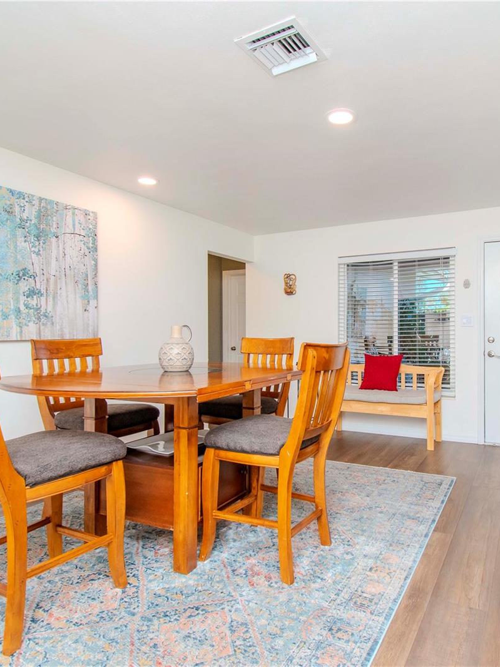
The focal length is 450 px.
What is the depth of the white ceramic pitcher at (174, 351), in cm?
232.8
